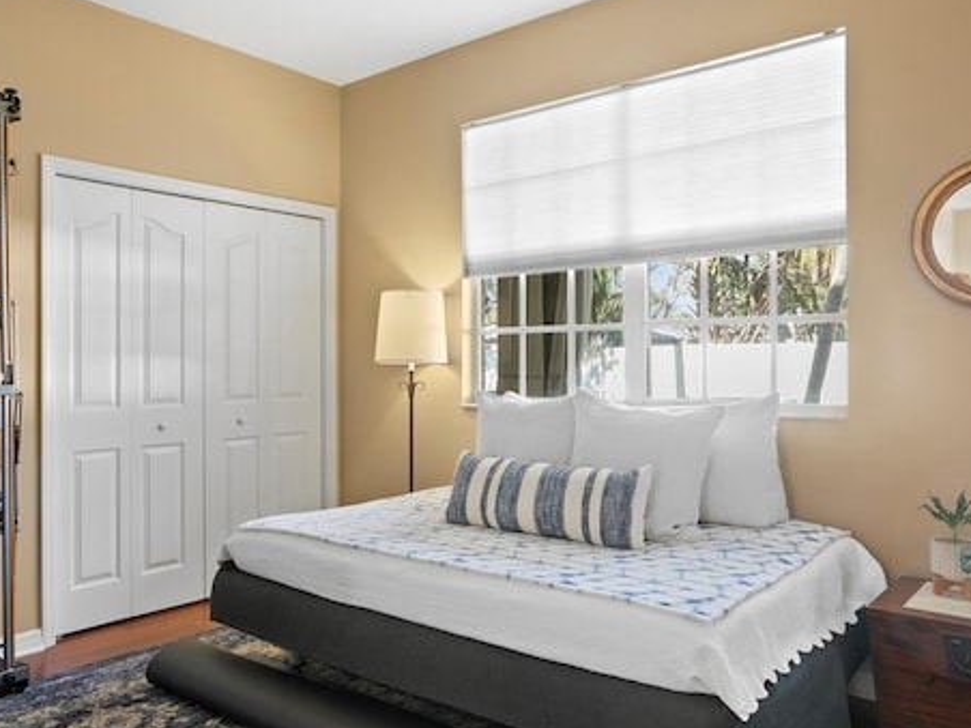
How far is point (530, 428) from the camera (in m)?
3.266
